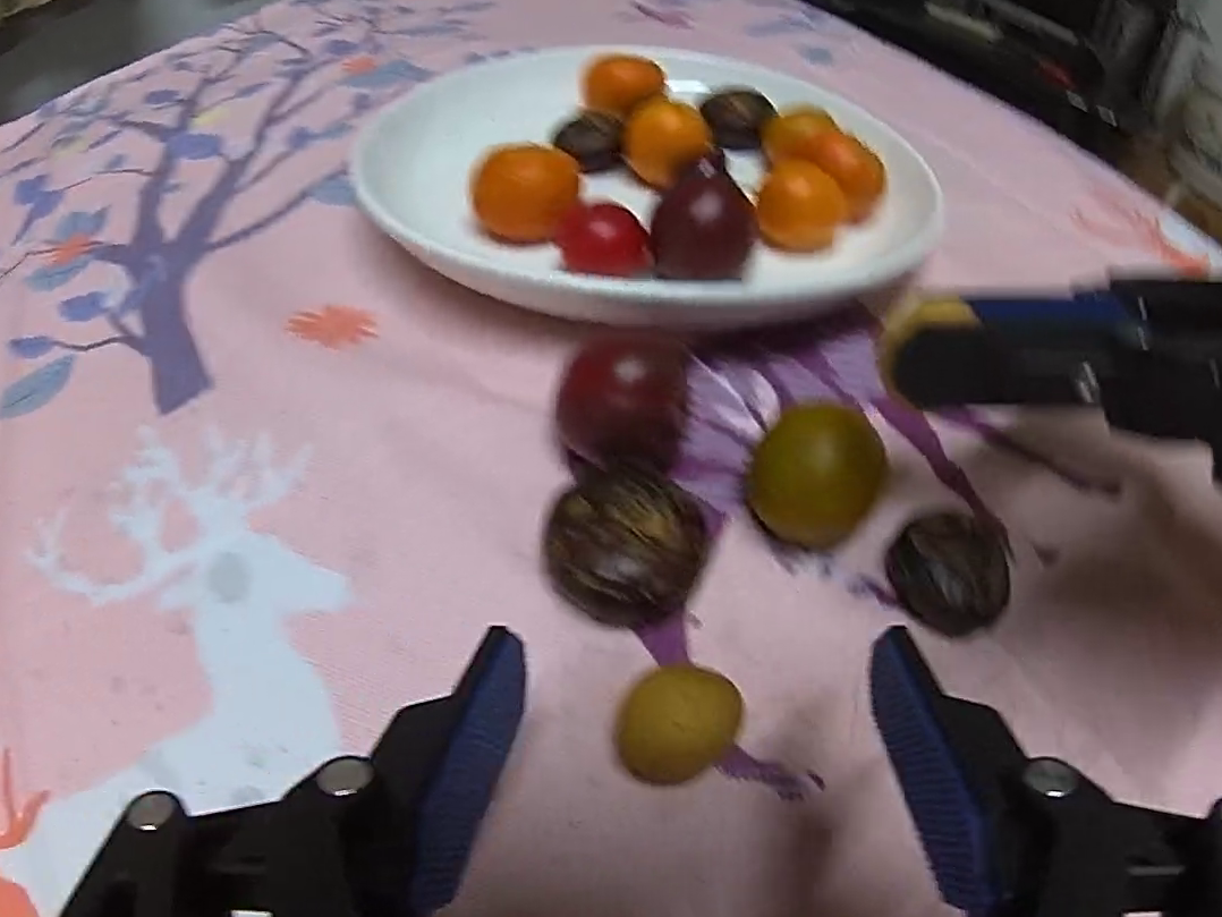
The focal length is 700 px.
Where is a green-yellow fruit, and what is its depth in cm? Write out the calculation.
Position in the image: (814, 473)
Opposite edges: (770, 537), (862, 410)
Apparent span = √((862 - 770)² + (537 - 410)²) = 157 px
Physical span ≈ 4.2 cm
Distance from the camera = focal length × physical span / apparent span = 700 × 4.2 / 157 = 18.7 cm
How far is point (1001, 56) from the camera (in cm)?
91.9
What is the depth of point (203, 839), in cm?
6.1
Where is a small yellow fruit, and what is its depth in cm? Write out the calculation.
Position in the image: (679, 722)
Opposite edges: (616, 725), (743, 725)
Apparent span = 743 - 616 = 127 px
Physical span ≈ 2.6 cm
Distance from the camera = focal length × physical span / apparent span = 700 × 2.6 / 127 = 14.3 cm
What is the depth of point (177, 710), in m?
0.13
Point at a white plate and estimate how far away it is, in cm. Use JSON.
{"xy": [433, 176], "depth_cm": 27.6}
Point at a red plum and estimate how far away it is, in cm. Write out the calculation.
Position in the image: (620, 392)
Opposite edges: (559, 390), (688, 406)
Apparent span = √((688 - 559)² + (406 - 390)²) = 130 px
Physical span ≈ 3.4 cm
Distance from the camera = focal length × physical span / apparent span = 700 × 3.4 / 130 = 18.3 cm
